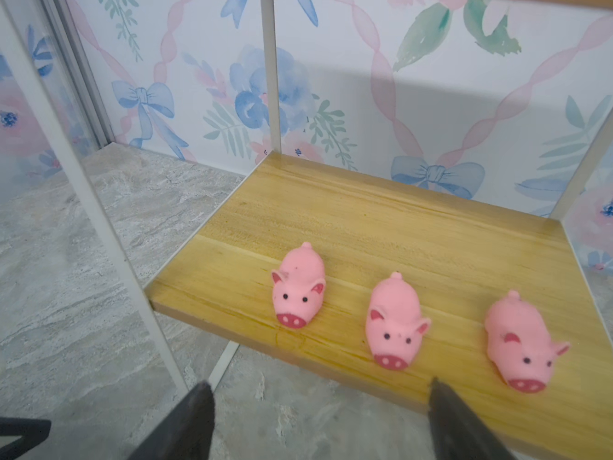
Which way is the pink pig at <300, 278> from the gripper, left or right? left
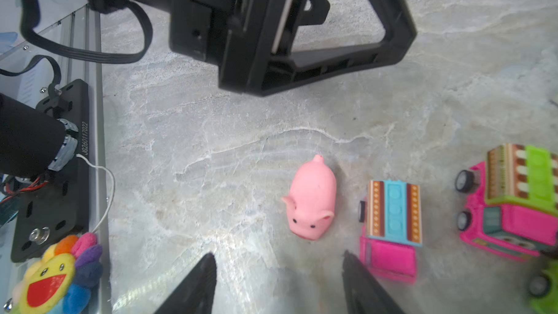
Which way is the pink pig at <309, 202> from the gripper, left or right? right
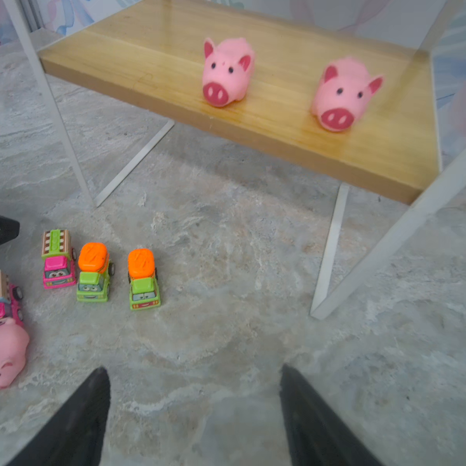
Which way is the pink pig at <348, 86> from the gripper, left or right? right
